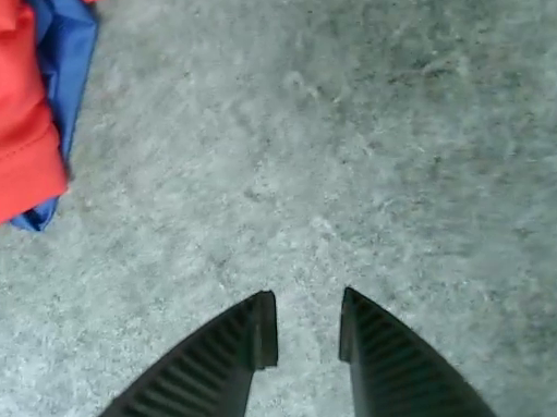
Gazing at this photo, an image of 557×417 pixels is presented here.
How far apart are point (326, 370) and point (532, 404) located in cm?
9.0

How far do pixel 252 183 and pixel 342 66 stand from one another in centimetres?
5.1

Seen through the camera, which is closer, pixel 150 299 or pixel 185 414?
pixel 185 414

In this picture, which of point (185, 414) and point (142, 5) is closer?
point (185, 414)

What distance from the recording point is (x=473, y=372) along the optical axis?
0.673 ft

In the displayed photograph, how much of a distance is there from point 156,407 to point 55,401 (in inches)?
6.34

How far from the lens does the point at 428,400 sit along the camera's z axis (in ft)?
0.293

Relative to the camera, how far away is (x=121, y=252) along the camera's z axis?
0.194 m

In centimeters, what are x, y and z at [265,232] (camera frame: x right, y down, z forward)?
(-0.5, 0.9, 18.7)

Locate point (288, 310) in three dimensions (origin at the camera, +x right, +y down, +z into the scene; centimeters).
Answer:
(0.4, 4.1, 19.8)

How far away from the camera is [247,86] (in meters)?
0.169

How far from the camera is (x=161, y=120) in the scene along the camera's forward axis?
174 millimetres

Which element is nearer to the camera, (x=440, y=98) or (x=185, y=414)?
(x=185, y=414)

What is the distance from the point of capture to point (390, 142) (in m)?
0.173

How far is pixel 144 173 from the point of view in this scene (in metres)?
0.182

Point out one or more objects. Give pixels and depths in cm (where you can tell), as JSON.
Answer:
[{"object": "red shirt", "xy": [0, 96]}, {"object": "blue shirt", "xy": [61, 51], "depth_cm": 16.6}]

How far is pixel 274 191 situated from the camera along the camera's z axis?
18.1cm
